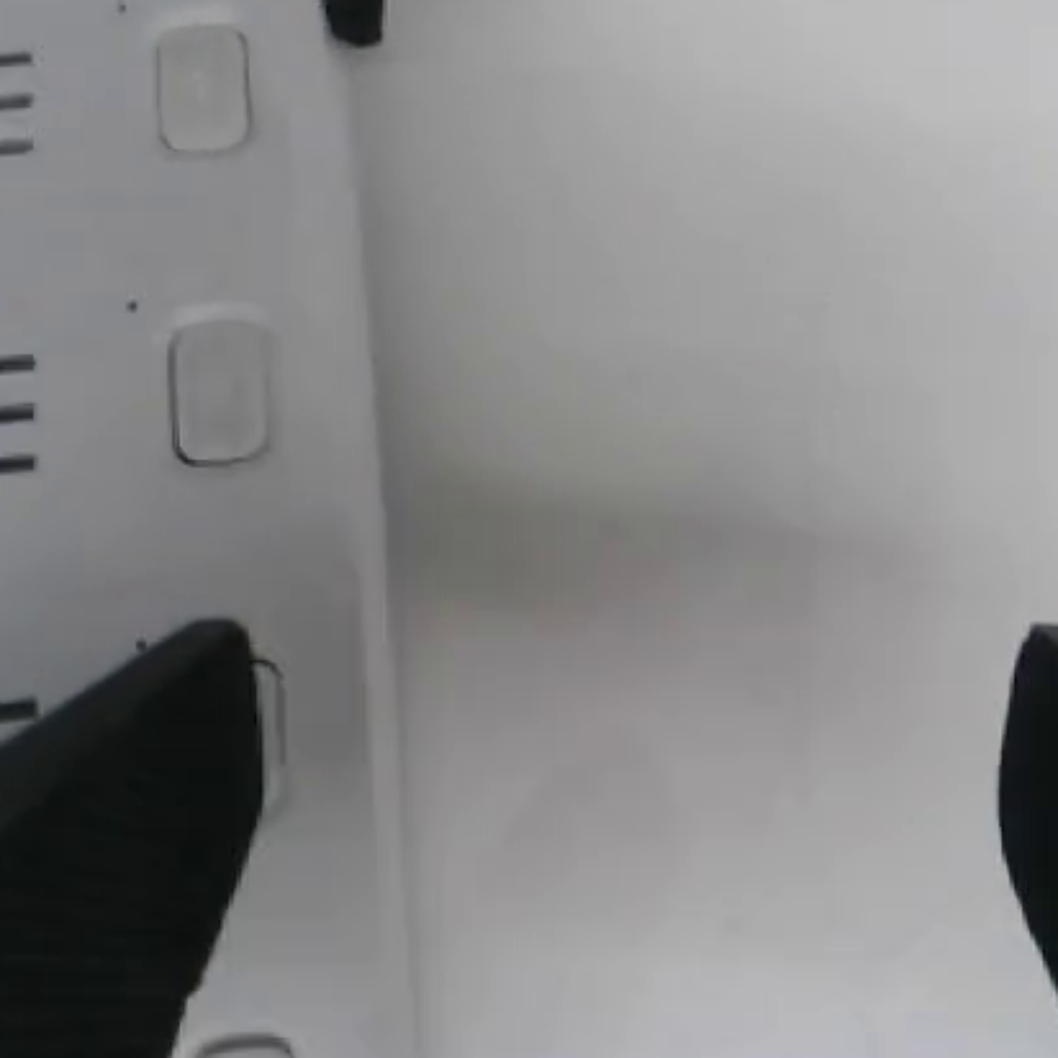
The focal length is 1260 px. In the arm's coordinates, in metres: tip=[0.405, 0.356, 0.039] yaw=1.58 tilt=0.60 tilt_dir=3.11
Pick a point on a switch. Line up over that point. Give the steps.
Switch: at (204, 111)
Going straight down, the gripper lands at: (607, 760)
Offset right in the image ≈ -0.055 m
Offset up in the image ≈ 0.083 m
Image right, in the arm's axes = (cos(yaw), sin(yaw)) = (cos(1.58), sin(1.58)) = (-0.009, 1.000)
Image up, in the arm's axes = (-sin(yaw), cos(yaw)) = (-1.000, -0.009)
Move = offset right × image right + offset up × image up = -0.055 × (-0.009, 1.000) + 0.083 × (-1.000, -0.009) = (-0.083, -0.056) m
Target = tip + move = (0.405, 0.356) + (-0.083, -0.056) = (0.322, 0.300) m
Length of the move = √((-0.083)² + (-0.056)²) = 0.100 m
Lined up before moving (within 0.02 m)? 0.100 ≥ 0.02, so no
